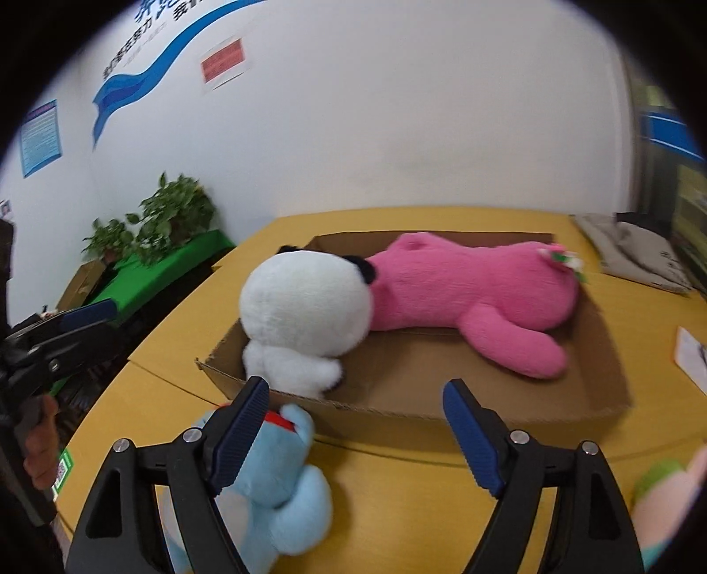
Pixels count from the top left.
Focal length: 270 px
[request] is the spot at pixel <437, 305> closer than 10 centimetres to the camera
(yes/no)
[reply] No.
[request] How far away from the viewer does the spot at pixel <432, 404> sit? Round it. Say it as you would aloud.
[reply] Twenty-six centimetres.
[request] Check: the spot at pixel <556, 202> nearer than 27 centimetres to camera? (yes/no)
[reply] No.
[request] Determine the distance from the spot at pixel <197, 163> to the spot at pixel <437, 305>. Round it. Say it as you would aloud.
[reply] One hundred nineteen centimetres.
